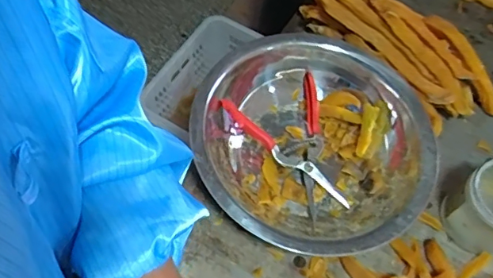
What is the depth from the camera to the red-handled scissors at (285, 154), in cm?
60.2
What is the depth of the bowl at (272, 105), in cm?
57.6
